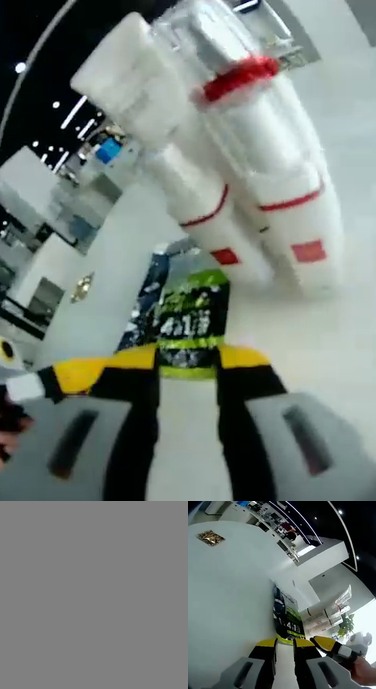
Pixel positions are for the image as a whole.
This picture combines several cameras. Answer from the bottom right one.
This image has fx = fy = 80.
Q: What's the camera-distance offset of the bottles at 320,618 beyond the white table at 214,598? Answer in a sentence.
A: The additional distance from the camera to the bottles at 320,618, beyond the white table at 214,598, is 12.7 cm.
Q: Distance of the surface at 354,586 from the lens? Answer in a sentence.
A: The estimated depth of the surface at 354,586 from the camera is 202.9 cm.
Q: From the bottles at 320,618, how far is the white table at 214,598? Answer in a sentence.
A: The bottles at 320,618 and the white table at 214,598 are 23.5 cm apart.
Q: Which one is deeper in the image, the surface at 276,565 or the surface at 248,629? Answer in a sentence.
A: Of the surface at 248,629 and the surface at 276,565, the one farther from the camera is the surface at 276,565.
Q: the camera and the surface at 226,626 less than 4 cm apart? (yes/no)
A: No.
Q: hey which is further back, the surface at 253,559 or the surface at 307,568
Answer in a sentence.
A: Comparing how far the surface at 253,559 and the surface at 307,568 are from the camera, the farther is the surface at 307,568.
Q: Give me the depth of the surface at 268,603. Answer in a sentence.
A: In camera coordinates, the surface at 268,603 has a depth of 16.4 cm.
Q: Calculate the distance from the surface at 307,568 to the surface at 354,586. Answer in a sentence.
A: Taking depth into account, the surface at 307,568 and the surface at 354,586 are 183.3 cm apart.
